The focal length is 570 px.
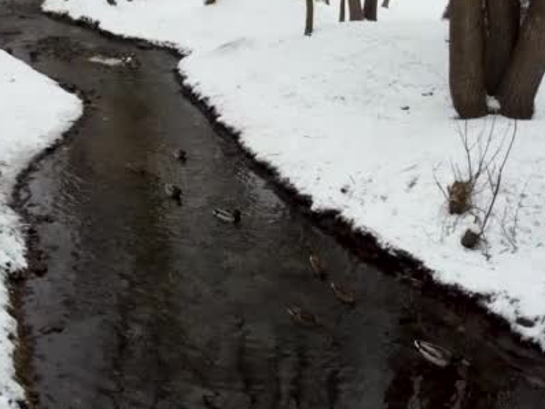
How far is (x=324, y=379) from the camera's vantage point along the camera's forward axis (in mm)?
6848

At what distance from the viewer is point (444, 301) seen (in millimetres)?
8426

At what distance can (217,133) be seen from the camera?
47.8 feet

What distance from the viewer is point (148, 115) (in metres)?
15.6

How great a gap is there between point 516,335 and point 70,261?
6449 mm

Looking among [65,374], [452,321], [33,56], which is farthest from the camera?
[33,56]

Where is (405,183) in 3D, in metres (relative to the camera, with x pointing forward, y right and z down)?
(10.14, 2.33, -0.38)

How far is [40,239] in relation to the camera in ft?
29.9

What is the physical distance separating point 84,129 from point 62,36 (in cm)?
1254

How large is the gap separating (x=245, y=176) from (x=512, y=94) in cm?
555

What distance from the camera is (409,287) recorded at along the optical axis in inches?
346

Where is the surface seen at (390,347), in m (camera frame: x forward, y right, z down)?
(7.51, 1.53, 1.86)

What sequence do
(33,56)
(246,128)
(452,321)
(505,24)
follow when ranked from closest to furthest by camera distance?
(452,321) → (505,24) → (246,128) → (33,56)

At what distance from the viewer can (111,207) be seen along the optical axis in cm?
1043

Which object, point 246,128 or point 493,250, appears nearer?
point 493,250

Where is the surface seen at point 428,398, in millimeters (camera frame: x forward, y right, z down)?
(6695, 1799, 2239)

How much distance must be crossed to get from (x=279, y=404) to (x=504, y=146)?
6359mm

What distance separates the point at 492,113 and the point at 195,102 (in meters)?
8.56

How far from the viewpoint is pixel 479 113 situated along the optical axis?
449 inches

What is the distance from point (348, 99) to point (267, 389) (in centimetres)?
898

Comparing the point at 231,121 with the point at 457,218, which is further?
the point at 231,121

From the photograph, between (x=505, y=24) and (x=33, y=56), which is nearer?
(x=505, y=24)

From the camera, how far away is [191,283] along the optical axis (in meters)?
8.44
